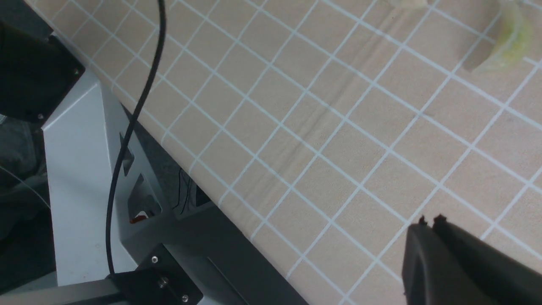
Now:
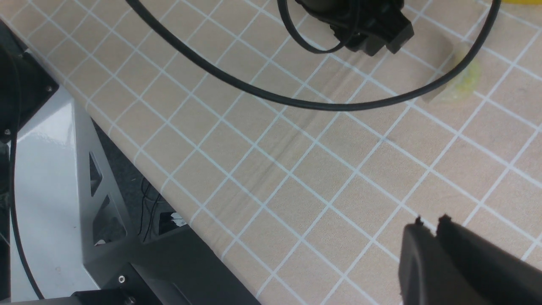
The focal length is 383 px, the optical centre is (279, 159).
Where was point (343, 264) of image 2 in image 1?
[375, 248]
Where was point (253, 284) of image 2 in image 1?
[283, 266]
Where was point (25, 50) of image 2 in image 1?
[51, 33]
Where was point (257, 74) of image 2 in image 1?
[281, 48]
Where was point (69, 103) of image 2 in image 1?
[96, 86]
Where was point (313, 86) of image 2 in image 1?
[341, 58]
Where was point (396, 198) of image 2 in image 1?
[434, 179]
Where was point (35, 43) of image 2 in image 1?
[59, 26]
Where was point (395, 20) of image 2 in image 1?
moved
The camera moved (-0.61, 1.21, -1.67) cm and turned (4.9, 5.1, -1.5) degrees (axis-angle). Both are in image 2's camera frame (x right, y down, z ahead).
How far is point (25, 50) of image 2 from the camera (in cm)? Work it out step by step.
Same point in image 1: (51, 33)
Lens distortion: small
Corrected for the turn = (51, 33) rotated by (-4.9, -5.1, 1.5) degrees = (12, 56)
Shift in x = 12 - 25 = -13 px
Pixels from centre = 12 - 279 = -267 px
Depth = (focal length * move right - pixels from centre * move ahead) / shift = (383 * (-0.61) - (-267) * (-1.67)) / (-13) = (-233.63 - 445.89) / (-13) = -679.52 / (-13) = 52.3 cm
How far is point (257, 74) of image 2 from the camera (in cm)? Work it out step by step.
Same point in image 1: (281, 48)
Lens distortion: small
Corrected for the turn = (281, 48) rotated by (-4.9, -5.1, 1.5) degrees = (250, 82)
Shift in y = 82 - 74 = 8 px, too small to triangulate
Estimated depth: about 41.1 cm
